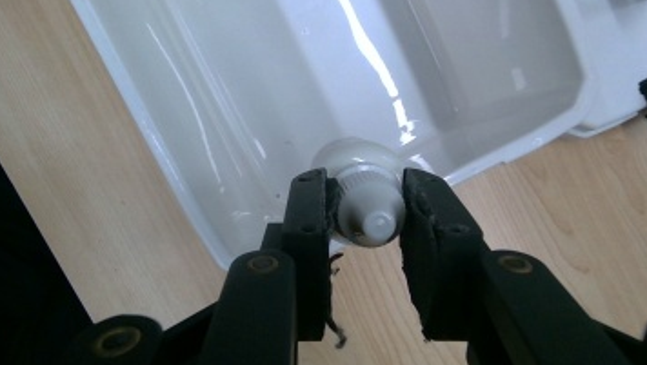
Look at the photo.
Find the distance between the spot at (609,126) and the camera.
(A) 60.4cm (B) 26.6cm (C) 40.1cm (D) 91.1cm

B

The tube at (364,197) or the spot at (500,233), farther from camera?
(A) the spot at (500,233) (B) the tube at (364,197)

A

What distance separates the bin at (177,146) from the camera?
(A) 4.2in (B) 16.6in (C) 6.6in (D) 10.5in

C

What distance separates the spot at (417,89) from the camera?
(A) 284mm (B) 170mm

A

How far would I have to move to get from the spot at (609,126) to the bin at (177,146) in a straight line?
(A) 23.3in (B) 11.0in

B

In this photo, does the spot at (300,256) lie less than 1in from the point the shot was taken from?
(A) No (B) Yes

A

